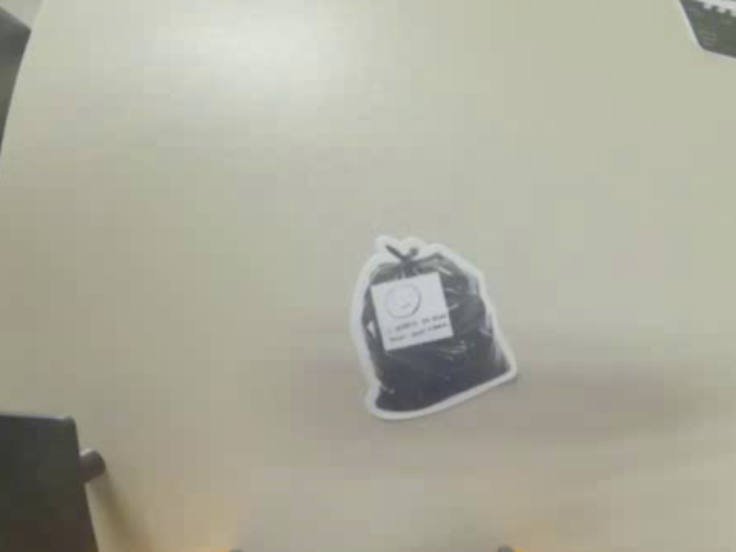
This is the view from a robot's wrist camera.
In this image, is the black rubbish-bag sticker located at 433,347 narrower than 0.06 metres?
yes

